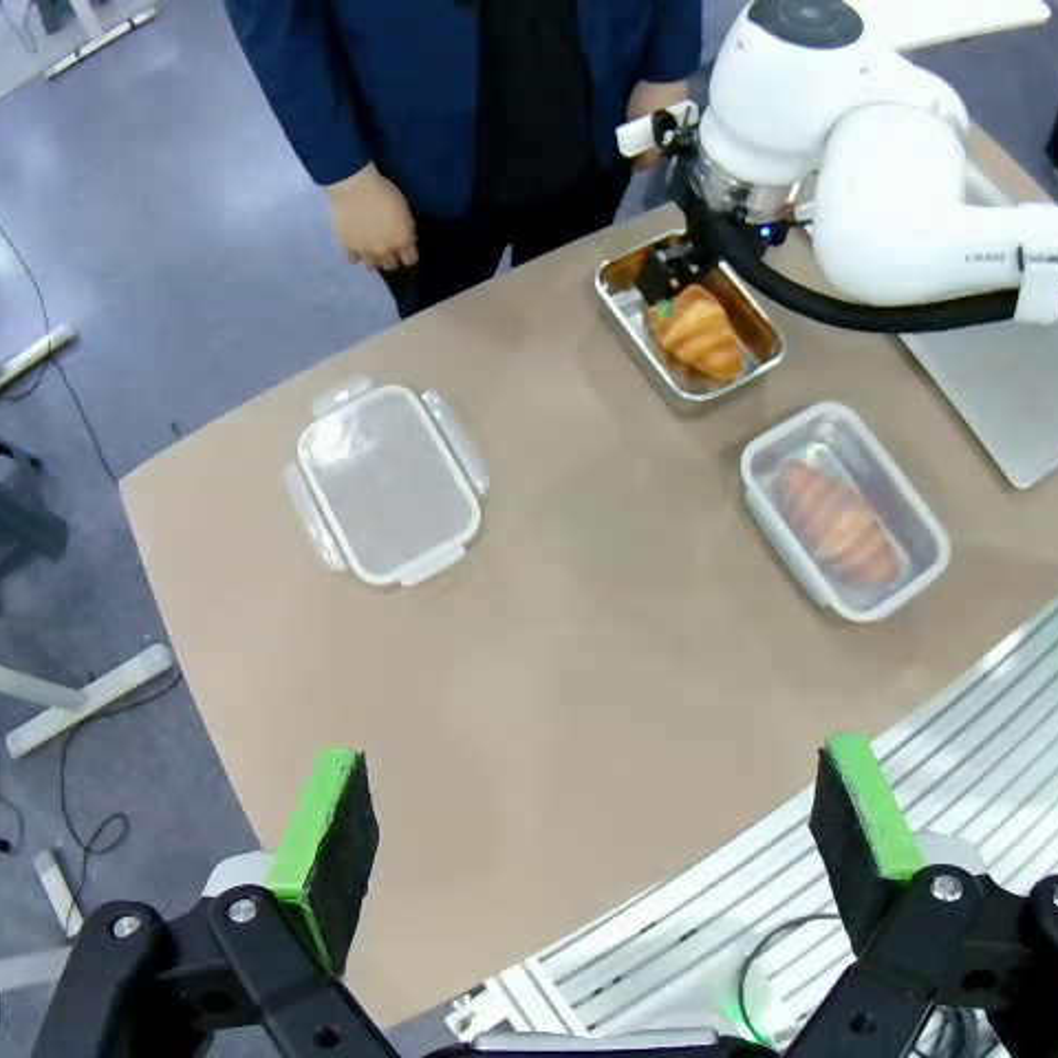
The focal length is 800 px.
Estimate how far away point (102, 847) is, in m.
1.428
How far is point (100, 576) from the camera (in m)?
1.622
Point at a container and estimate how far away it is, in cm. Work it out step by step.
Location: (827, 435)
Edge pixels: (776, 425), (907, 603)
Size in pixels = sqrt((907 - 776)^2 + (603 - 425)^2) = 221 px
Physical size: about 19.8 cm
Distance = focal length * physical size / size in pixels = 800 * 19.8 / 221 = 71.7 cm
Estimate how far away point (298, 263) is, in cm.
191.2
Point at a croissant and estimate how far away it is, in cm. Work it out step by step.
Location: (691, 325)
Edge pixels: (670, 354), (729, 323)
Size in pixels = sqrt((729 - 670)^2 + (354 - 323)^2) = 67 px
Physical size: about 6.5 cm
Distance = focal length * physical size / size in pixels = 800 * 6.5 / 67 = 77.6 cm
